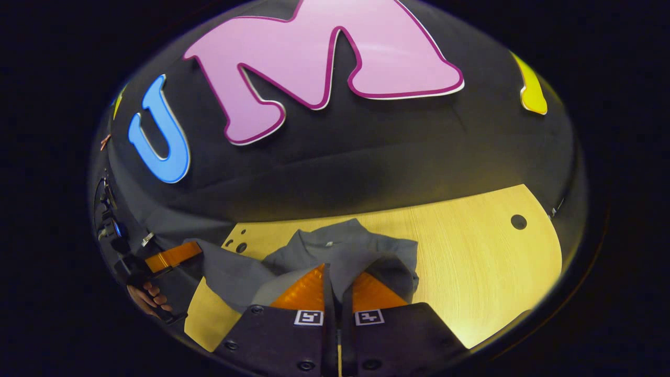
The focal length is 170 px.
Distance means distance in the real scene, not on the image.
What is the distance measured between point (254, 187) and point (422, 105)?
1.209 feet

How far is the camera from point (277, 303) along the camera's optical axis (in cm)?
7.0

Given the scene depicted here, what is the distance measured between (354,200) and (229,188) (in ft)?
1.008

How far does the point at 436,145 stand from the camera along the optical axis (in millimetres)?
229

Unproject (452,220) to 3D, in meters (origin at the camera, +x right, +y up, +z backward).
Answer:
(0.285, -0.077, -0.335)

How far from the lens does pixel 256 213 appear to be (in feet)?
1.593

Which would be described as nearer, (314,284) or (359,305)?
(359,305)

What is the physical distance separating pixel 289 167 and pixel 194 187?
0.319 metres

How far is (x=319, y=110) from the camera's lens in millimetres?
197

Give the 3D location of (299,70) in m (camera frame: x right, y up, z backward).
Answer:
(-0.043, 0.165, -0.146)

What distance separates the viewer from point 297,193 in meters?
0.363

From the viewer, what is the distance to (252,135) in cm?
22.1

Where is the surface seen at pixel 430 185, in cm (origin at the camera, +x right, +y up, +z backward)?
(20.1, 1.9, -31.9)

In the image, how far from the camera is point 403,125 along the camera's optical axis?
0.679ft

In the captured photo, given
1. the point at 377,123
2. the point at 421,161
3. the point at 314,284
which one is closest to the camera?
the point at 314,284

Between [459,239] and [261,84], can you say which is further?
[459,239]

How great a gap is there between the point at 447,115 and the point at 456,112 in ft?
0.062

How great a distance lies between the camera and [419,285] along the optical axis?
24.9cm

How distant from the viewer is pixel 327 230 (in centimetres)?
43.0

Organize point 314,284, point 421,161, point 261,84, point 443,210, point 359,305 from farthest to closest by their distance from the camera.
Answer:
point 443,210
point 421,161
point 261,84
point 314,284
point 359,305

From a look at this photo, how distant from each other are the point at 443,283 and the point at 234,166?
0.485 metres

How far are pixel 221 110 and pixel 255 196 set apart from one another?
252mm
